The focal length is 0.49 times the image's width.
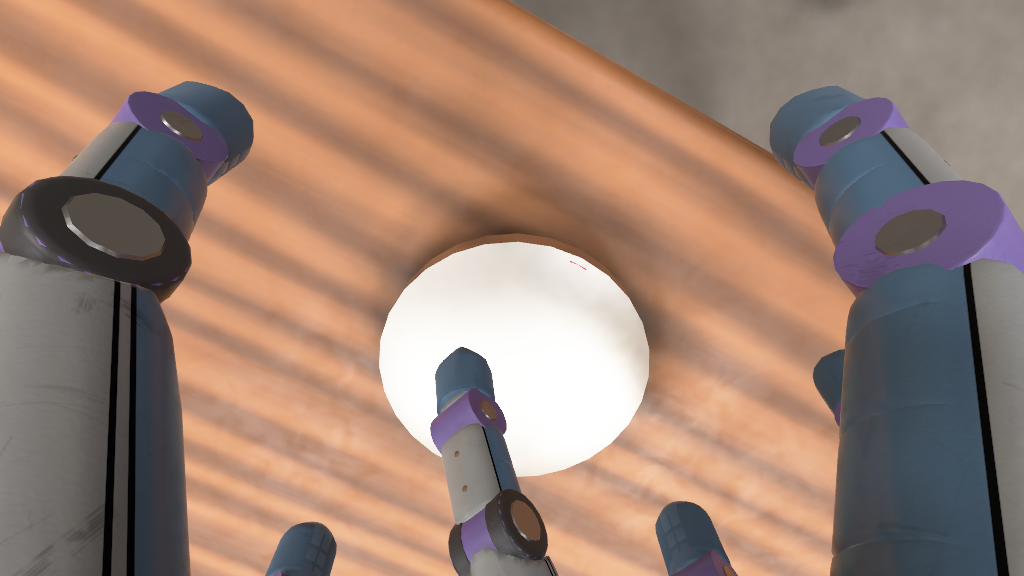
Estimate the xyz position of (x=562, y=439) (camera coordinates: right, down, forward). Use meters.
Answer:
(0.031, 0.093, 0.318)

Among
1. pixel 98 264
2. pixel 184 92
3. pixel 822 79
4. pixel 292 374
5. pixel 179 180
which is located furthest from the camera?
pixel 822 79

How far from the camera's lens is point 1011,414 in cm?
5.2

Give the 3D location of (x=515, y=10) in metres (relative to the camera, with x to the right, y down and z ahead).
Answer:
(0.002, -0.142, 0.265)

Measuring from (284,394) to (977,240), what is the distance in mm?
367

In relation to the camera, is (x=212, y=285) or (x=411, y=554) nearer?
(x=212, y=285)

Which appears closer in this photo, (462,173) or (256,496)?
(462,173)

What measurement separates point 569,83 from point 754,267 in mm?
154

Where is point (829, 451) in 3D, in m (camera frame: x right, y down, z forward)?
(0.221, 0.114, 0.360)

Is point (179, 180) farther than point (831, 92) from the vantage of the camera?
No

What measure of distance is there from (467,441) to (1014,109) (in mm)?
1343

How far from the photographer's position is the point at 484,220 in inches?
11.95

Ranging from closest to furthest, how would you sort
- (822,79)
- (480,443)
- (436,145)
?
(480,443) < (436,145) < (822,79)

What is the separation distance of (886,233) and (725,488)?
0.348 meters

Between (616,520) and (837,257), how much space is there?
356mm

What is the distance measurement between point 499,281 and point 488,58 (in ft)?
0.384

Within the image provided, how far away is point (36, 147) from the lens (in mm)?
294

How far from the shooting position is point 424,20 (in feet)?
0.867

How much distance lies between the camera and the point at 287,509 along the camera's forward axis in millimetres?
393

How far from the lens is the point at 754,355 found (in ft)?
1.092

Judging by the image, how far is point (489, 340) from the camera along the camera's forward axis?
0.293m

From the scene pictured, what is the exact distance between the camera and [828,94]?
0.402ft

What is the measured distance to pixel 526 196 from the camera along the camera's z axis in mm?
297
